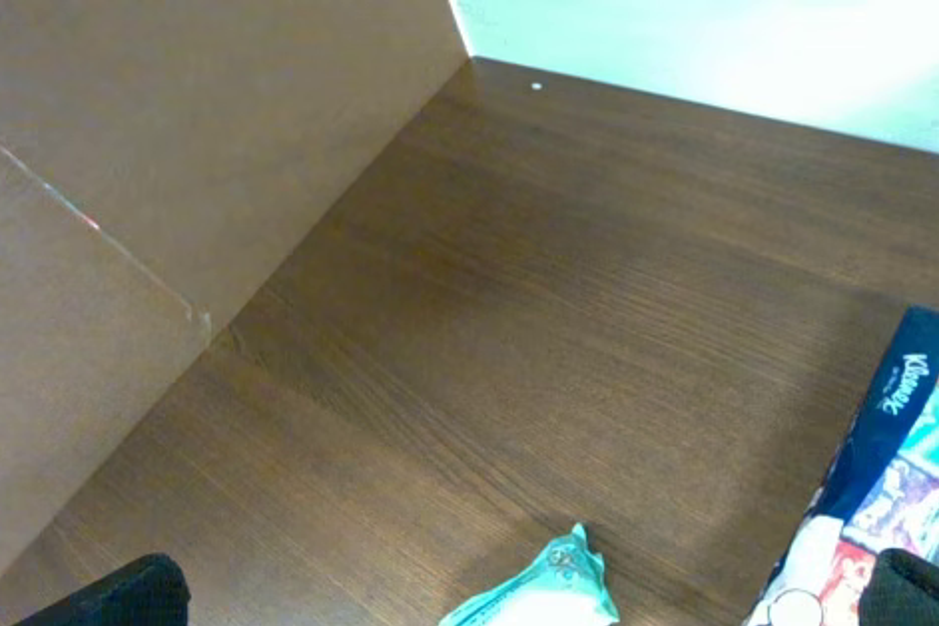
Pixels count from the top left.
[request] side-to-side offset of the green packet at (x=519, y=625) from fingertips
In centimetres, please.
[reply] left: 1.7 cm
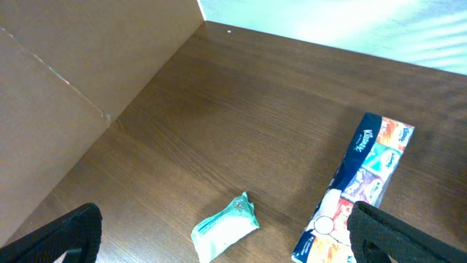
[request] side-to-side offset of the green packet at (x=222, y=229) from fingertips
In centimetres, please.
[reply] left: 1.7 cm
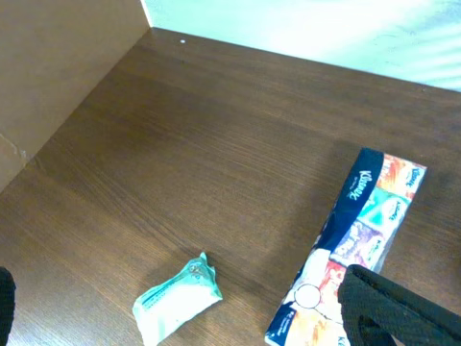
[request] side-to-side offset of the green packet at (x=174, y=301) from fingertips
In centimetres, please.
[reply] left: 1.7 cm
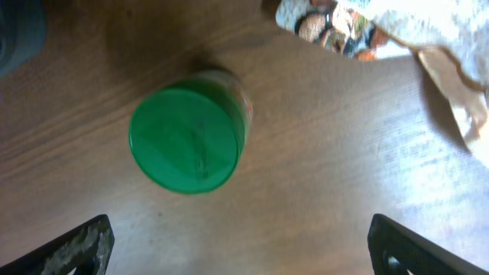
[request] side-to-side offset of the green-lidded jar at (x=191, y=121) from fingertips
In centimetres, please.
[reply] left: 2.8 cm
